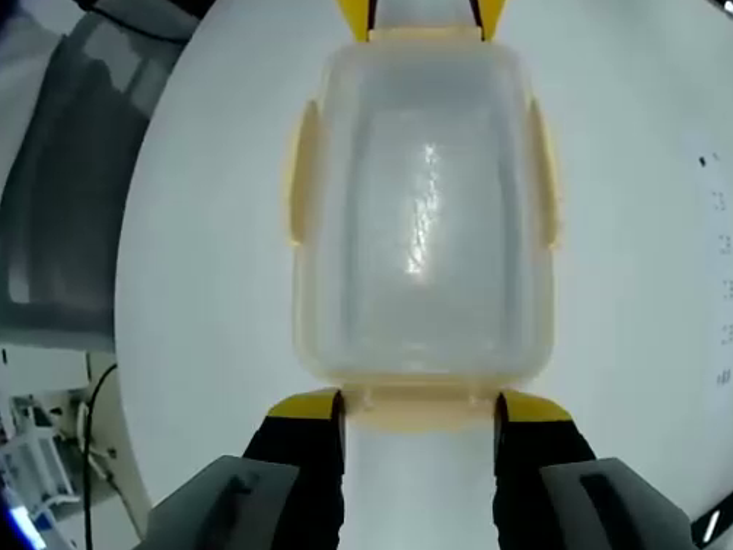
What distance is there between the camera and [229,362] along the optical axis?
20.6 cm

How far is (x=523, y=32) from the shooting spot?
0.604 feet

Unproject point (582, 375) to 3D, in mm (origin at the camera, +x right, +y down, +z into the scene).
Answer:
(137, 69, 158)

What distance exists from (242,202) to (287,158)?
0.05m

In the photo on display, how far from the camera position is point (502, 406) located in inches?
3.62

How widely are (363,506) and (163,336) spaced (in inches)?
8.14

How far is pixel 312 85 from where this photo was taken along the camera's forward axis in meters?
0.21

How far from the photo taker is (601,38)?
16.8 centimetres

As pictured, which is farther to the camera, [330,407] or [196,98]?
[196,98]

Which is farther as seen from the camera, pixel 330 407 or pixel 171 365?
pixel 171 365

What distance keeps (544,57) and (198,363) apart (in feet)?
1.23

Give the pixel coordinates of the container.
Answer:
(426, 210)

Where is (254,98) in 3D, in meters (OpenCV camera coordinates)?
(-0.103, -0.148, 0.224)

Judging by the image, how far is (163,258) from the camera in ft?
0.75

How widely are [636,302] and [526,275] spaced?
0.10m

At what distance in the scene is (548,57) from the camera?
17.8cm

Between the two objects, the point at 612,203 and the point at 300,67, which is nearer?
the point at 612,203

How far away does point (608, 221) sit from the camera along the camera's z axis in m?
0.16
